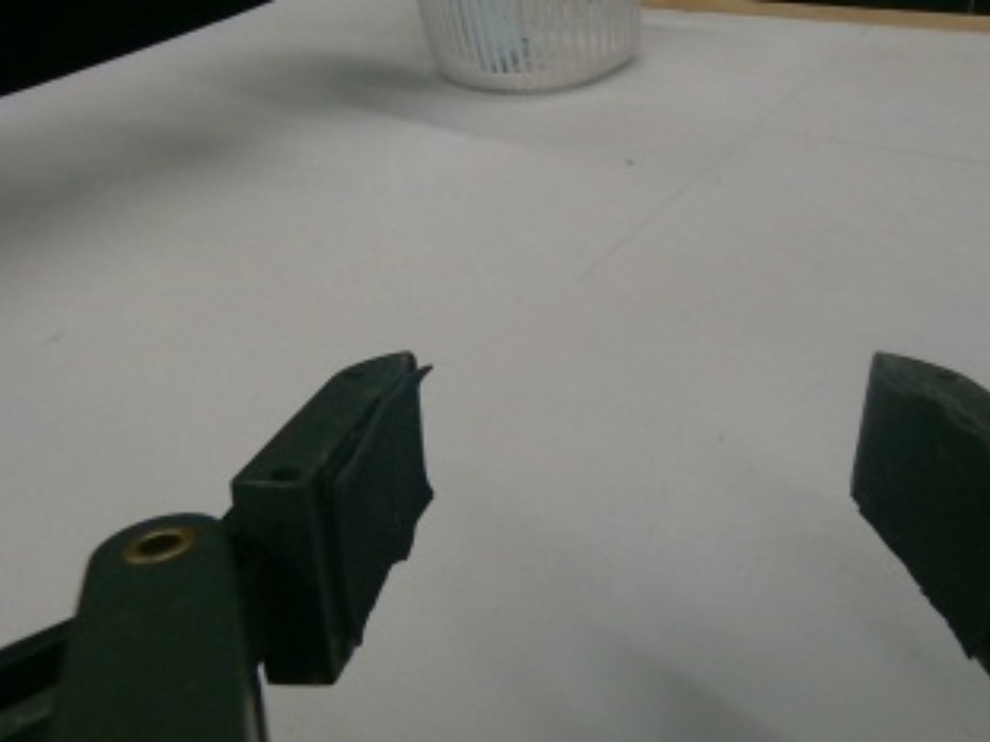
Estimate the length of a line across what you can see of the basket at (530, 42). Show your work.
True size ≈ 11.5 cm
Opposite edges: (431, 46), (638, 46)
Size in the image = 638 - 431 = 207 px
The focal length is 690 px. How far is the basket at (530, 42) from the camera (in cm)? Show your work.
Distance from the camera = focal length × true size / size in the image = 690 × 11.5 / 207 = 38.3 cm
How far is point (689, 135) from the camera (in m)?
0.310
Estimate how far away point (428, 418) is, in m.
0.194
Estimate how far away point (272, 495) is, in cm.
6.7
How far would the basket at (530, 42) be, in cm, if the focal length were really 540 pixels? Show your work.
Distance from the camera = focal length × true size / size in the image = 540 × 11.5 / 207 = 30.0 cm
